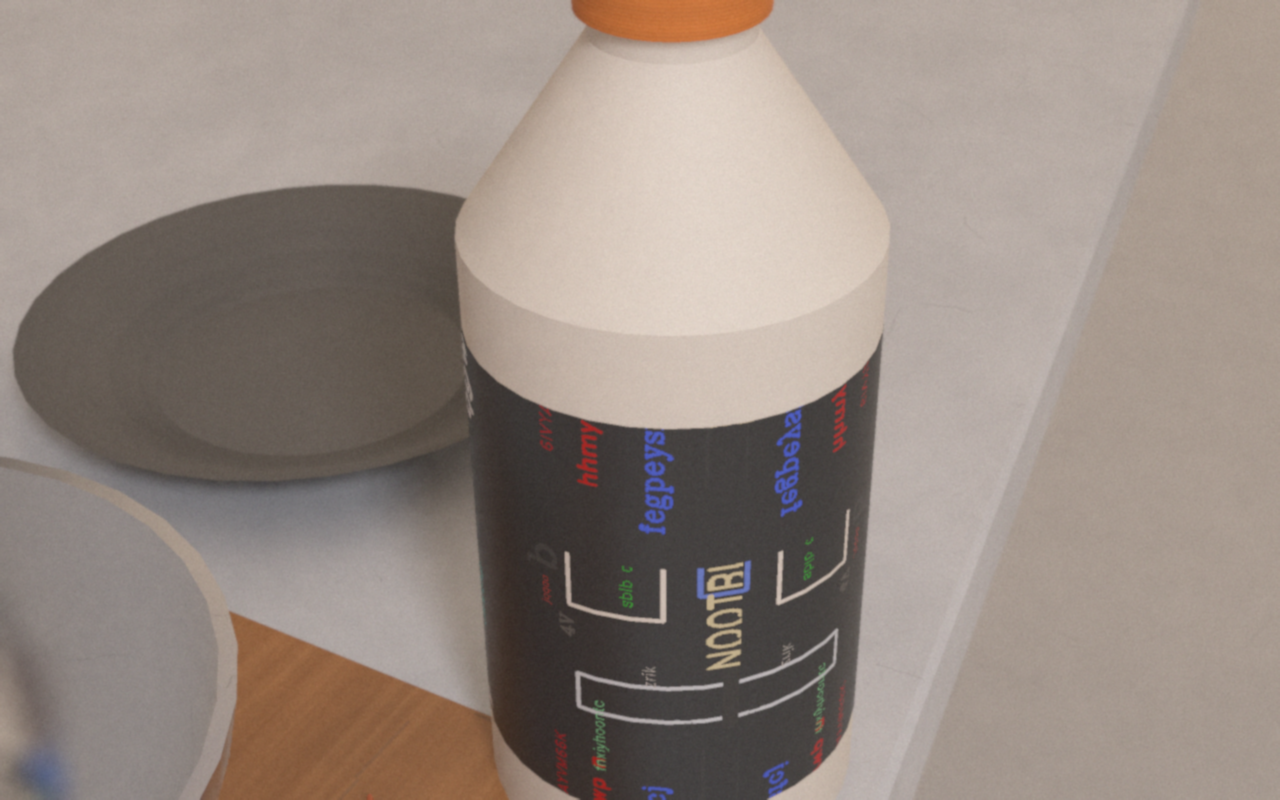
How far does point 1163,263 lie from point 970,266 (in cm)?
135.1

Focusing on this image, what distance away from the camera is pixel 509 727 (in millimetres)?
321

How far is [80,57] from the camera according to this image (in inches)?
24.84

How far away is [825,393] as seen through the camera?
27.2 centimetres

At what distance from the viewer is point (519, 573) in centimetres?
29.4

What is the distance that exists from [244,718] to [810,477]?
138mm

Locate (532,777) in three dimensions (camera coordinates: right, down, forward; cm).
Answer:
(-1.9, 6.8, 32.1)

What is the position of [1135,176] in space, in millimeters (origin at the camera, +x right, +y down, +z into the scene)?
(166, -75, 597)

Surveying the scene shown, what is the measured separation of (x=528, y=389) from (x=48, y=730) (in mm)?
126

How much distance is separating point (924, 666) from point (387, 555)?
12.0 cm

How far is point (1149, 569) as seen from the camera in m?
1.380

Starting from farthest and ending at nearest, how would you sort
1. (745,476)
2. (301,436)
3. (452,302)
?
(452,302)
(301,436)
(745,476)

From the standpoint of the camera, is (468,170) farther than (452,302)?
Yes

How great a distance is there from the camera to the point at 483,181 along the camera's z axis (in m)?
0.281

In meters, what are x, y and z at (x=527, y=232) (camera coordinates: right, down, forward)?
(-0.017, -0.025, 0.264)

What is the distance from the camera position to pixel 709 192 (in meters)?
0.256

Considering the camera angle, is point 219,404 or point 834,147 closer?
point 834,147

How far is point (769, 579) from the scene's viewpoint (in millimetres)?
285

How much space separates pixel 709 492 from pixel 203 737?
9.5 cm

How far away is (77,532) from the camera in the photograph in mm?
326

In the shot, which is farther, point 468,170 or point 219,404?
point 468,170

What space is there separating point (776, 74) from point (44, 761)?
18.4cm

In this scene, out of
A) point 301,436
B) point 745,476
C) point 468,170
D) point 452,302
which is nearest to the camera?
point 745,476
